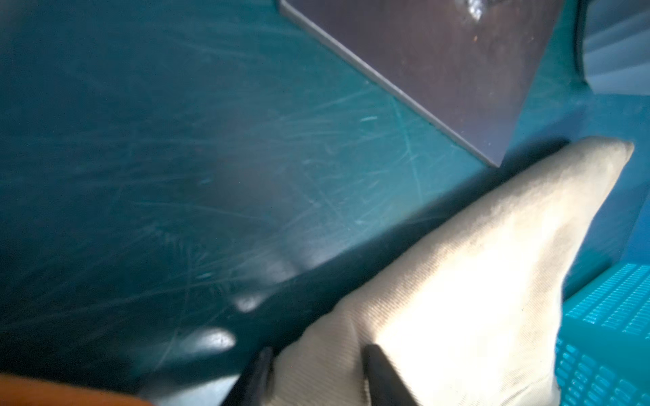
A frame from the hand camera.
Estimate the camera's range to the spot at pixel 327,207. [metres] Roughly is fine. 0.09
Compute the depth of the spot at pixel 179,215 in camera coordinates. [metres] Roughly is fine. 0.07
Who is nearer to the camera, the spot at pixel 570,82 or the spot at pixel 311,207? spot at pixel 311,207
Determine whether the spot at pixel 360,233 is positioned at a distance of less than 0.2 meters from the camera. True or false? true
how far away is the spot at pixel 308,374 from the camera in this shot
[metres] Roughly is fine. 0.08
How far does the spot at pixel 425,129 lie from the point of view of this shot (metres)? Roughly is fine. 0.10
How far does the spot at pixel 179,215 sit from the spot at pixel 308,374 (metres)? Roughly is fine. 0.07
what is distance between the spot at pixel 311,207 and the spot at pixel 360,233
[metres] Roughly is fine. 0.03
